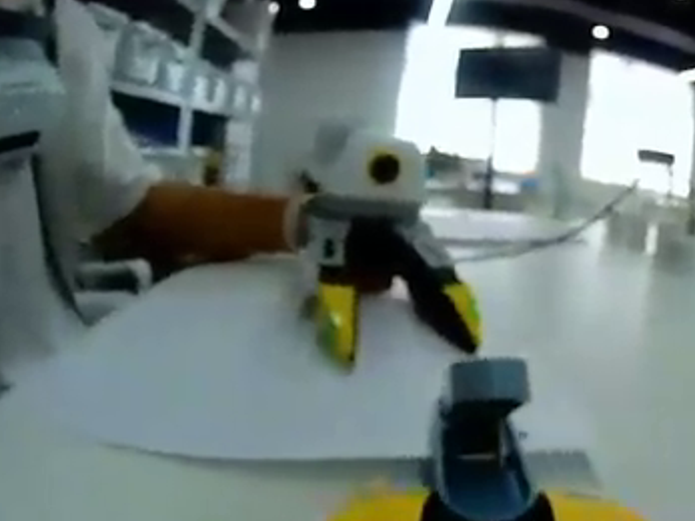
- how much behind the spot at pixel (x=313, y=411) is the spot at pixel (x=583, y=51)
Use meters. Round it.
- 3.9 metres
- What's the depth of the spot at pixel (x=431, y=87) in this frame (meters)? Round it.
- 4.5 metres
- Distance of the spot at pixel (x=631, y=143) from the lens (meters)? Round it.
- 4.2 metres
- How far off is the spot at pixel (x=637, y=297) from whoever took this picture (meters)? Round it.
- 0.3 metres
